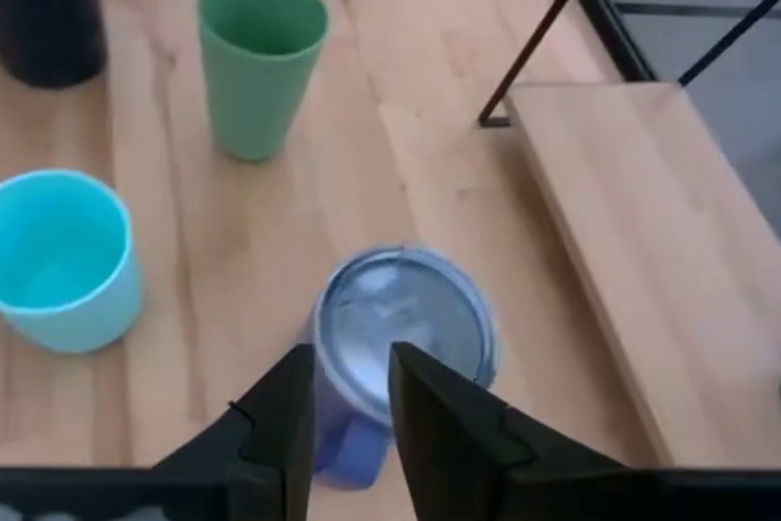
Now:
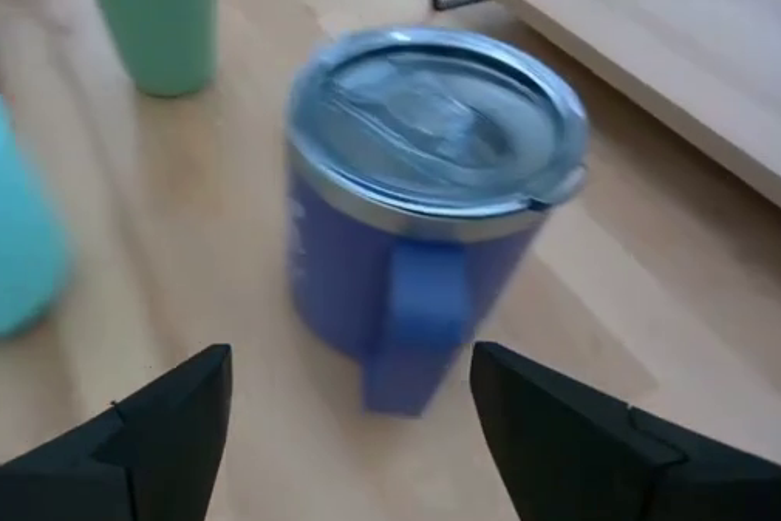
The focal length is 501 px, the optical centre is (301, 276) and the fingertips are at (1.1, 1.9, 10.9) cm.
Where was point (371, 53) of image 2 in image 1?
[389, 260]
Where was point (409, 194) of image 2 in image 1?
[366, 393]
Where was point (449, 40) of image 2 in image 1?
[442, 269]
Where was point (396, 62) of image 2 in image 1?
[401, 270]
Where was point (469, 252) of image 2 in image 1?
[385, 434]
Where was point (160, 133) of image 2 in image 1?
[225, 193]
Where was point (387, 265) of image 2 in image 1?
[347, 423]
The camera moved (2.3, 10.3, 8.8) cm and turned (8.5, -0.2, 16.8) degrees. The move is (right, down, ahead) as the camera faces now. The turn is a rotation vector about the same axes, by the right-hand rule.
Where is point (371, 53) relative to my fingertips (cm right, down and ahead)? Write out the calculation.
In image 1: (389, 260)
Lens distortion: small
With the camera's turn undone = (389, 260) rotated by (-8.5, 0.2, -16.8) degrees = (393, 308)
Shift in y = 308 − 53 = 255 px
Pixels from centre = 308 − 276 = 32 px
Depth = (focal length × move down − pixels from centre × move ahead) ÷ shift = (501 × 10.3 − 32 × 8.8) ÷ 255 = (5160.3 − 281.6) ÷ 255 = 4878.7 ÷ 255 = 19.1 cm
Right of the camera = (x − centre x) × depth ÷ focal length = (371 − 301) × 19.1 ÷ 501 = 2.7 cm
Down from the camera = (y − centre y) × depth ÷ focal length = (53 − 276) × 19.1 ÷ 501 = -8.5 cm
Offset = (right, down, depth) − fingertips = (2.7, -8.5, 19.1) − (1.1, 1.9, 10.9) = (1.6, -10.4, 8.2) cm
Between the fingers? no
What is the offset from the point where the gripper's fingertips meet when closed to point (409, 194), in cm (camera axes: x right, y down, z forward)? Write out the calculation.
In image 1: (366, 393)
Lens distortion: small
With the camera's turn undone = (366, 393) rotated by (-8.5, 0.2, -16.8) degrees = (414, 448)
Shift in y = 448 − 194 = 254 px
Pixels from centre = 448 − 276 = 172 px
Depth = (focal length × move down − pixels from centre × move ahead) ÷ shift = (501 × 10.3 − 172 × 8.8) ÷ 254 = (5160.3 − 1513.6) ÷ 254 = 3646.7 ÷ 254 = 14.4 cm
Right of the camera = (x − centre x) × depth ÷ focal length = (409 − 301) × 14.4 ÷ 501 = 3.1 cm
Down from the camera = (y − centre y) × depth ÷ focal length = (194 − 276) × 14.4 ÷ 501 = -2.4 cm
Offset = (right, down, depth) − fingertips = (3.1, -2.4, 14.4) − (1.1, 1.9, 10.9) = (2.0, -4.3, 3.5) cm
Between the fingers? no
